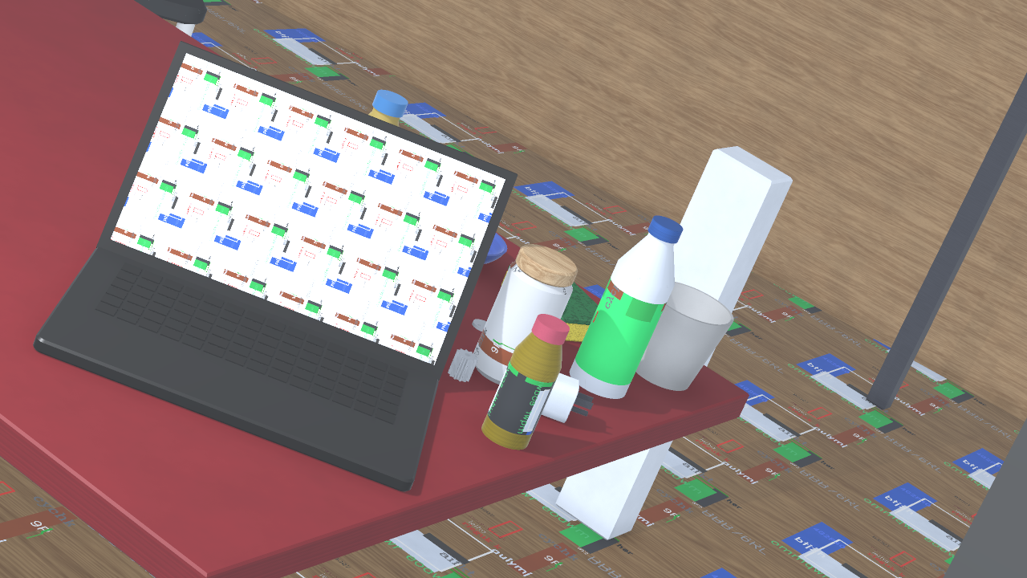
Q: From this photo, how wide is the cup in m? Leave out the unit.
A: 0.06
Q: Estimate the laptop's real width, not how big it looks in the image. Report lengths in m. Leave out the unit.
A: 0.32
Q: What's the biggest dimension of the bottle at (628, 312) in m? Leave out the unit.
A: 0.18
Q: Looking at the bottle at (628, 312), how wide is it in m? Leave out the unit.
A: 0.06
